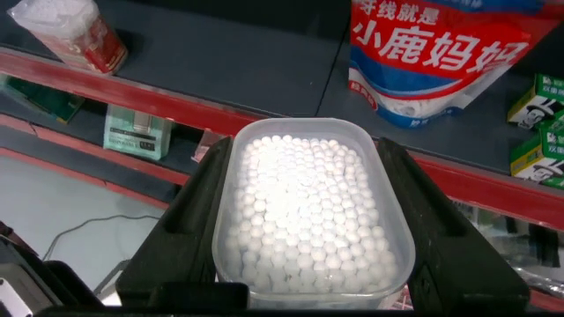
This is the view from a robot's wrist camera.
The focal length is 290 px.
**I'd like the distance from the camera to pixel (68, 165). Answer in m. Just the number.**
1.199

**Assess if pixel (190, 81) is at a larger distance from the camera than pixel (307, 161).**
Yes.

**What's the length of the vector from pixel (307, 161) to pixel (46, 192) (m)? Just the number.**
1.627

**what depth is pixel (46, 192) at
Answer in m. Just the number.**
1.316

